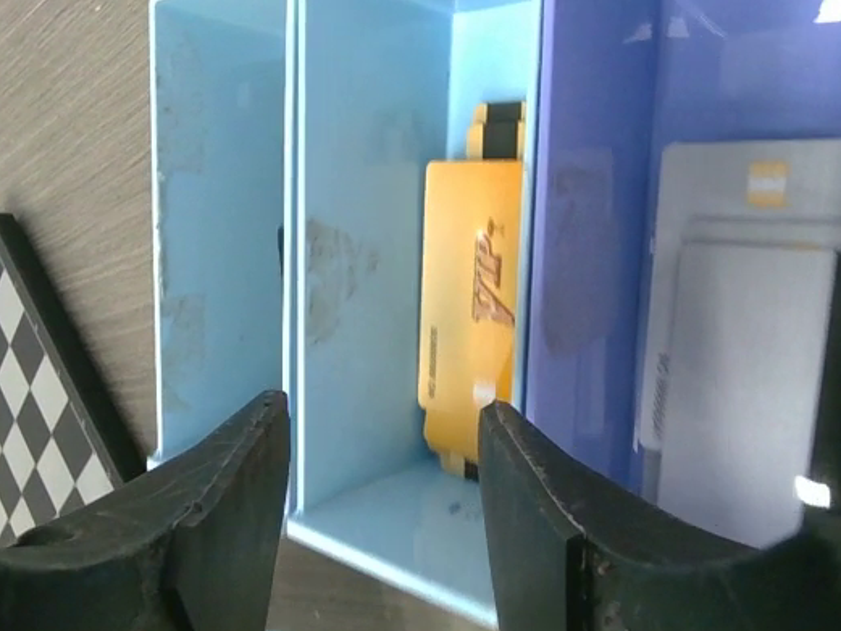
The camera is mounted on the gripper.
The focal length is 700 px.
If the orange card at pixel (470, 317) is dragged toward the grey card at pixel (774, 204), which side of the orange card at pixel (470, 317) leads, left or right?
Right
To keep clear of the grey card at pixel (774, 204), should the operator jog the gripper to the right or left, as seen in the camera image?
Left
